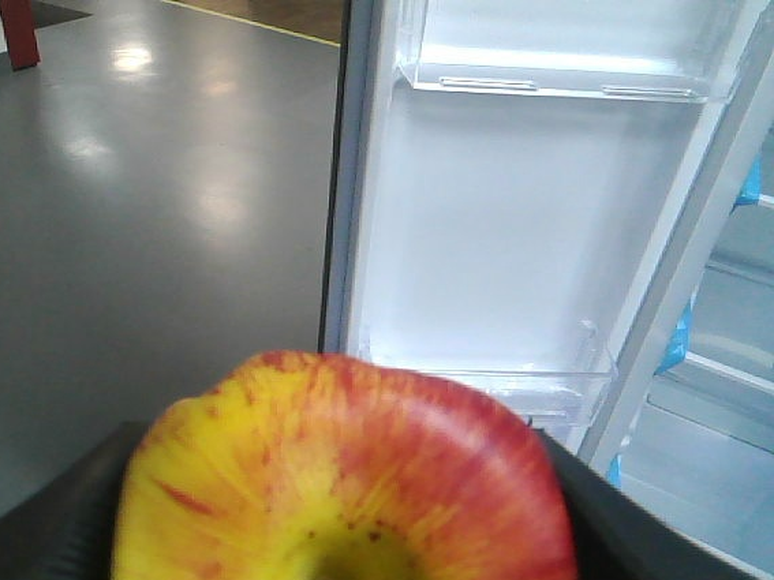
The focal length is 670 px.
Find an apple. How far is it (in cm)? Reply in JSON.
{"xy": [332, 504], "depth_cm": 8.6}
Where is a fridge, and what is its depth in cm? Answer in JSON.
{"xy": [545, 157], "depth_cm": 64.3}
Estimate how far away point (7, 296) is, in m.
2.00
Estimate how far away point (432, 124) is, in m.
0.61
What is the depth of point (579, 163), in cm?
64.9
